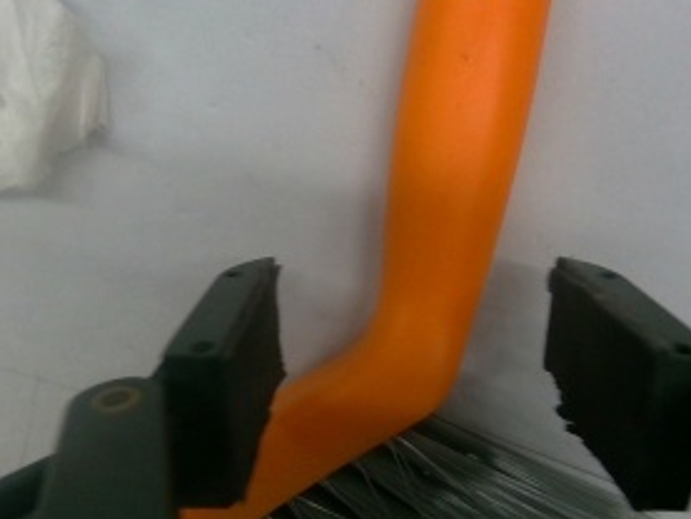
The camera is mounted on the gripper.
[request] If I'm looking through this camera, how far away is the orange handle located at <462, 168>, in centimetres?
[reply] 9.9 cm
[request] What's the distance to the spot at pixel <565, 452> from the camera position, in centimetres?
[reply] 11.9 cm
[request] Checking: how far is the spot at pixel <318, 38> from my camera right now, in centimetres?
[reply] 11.3 cm
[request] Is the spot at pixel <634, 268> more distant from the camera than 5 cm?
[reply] Yep
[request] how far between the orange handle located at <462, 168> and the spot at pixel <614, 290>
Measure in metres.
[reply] 0.034 m
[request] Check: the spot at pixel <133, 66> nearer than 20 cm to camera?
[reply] Yep
